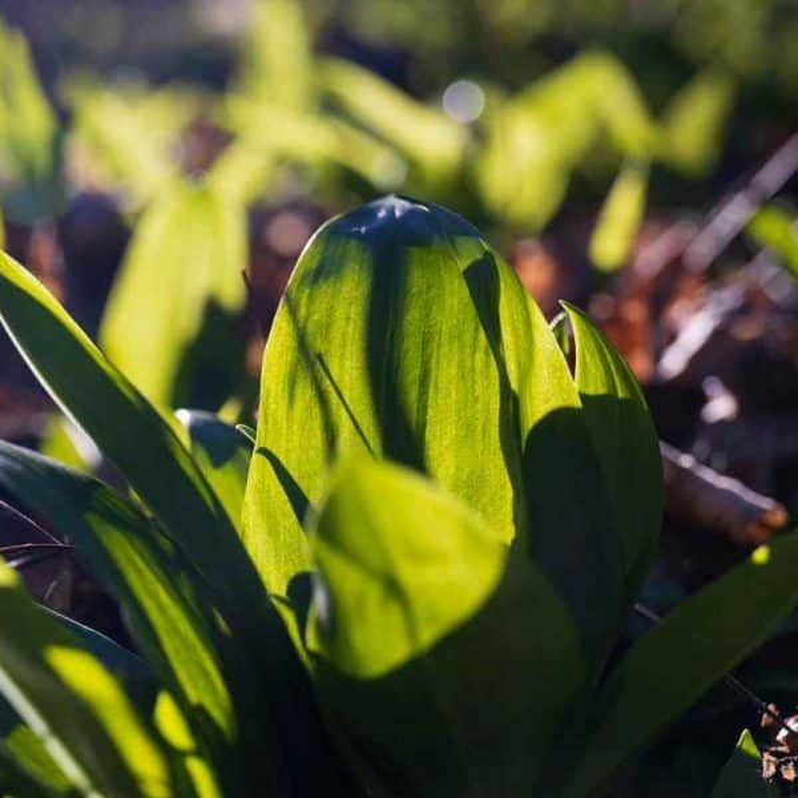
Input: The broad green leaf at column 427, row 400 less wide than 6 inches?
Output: yes
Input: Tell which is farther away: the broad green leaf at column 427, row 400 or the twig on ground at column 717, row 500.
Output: the twig on ground
